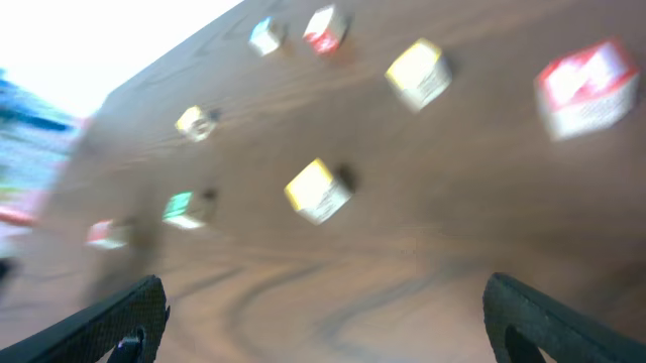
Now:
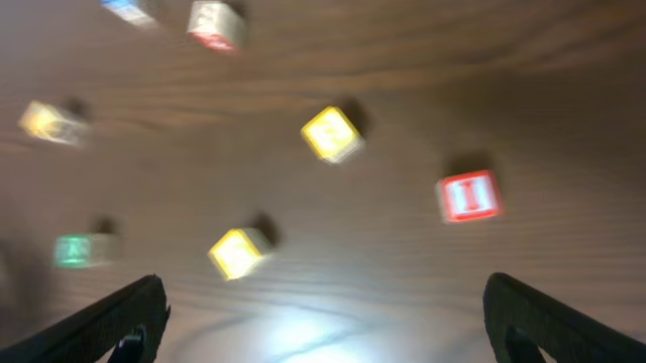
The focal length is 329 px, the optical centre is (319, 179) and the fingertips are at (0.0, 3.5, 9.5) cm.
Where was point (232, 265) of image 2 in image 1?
[304, 194]
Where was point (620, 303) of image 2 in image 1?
out of view
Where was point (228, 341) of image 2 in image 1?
[288, 297]
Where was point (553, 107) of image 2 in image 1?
out of view
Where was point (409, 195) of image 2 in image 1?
[505, 116]
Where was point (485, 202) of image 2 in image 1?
[605, 70]
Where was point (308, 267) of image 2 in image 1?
[382, 209]
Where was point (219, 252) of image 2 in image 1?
[293, 185]
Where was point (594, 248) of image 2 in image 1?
out of view
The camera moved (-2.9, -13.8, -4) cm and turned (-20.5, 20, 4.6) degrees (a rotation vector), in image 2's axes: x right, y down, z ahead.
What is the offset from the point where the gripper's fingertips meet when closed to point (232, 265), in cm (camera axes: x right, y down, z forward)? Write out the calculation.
In image 1: (304, 194)
Lens distortion: small
Corrected for the turn = (304, 194) rotated by (20.5, -20, -4.6) degrees = (173, 74)
Parallax in y = 74 - 265 = -191 px
Pixels from centre = 74 - 179 = -105 px
Depth = (focal length * move down - pixels from centre * move ahead) / parallax = (329 * (-13.8) - (-105) * (-4)) / (-191) = (-4540.2 - 420) / (-191) = -4960.2 / (-191) = 26.0 cm
Right of the camera = (x - centre x) * depth / focal length = (232 - 319) * 26.0 / 329 = -6.9 cm
Down from the camera = (y - centre y) * depth / focal length = (265 - 179) * 26.0 / 329 = 6.8 cm
Offset = (right, down, depth) - fingertips = (-6.9, 6.8, 26.0) - (0.0, 3.5, 9.5) = (-6.9, 3.3, 16.5) cm
If I closed now, would that point be between the fingertips? no
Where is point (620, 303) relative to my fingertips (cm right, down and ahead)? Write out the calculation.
In image 1: out of view, so can't triangulate
Depth by eye ~ 20.7 cm
Right of the camera ~ 19.1 cm
Down from the camera ~ 7.8 cm
Offset = (right, down, depth) - fingertips = (19.1, 7.8, 20.7) - (0.0, 3.5, 9.5) = (19.1, 4.3, 11.2) cm
If I closed now, would that point be between the fingertips? no
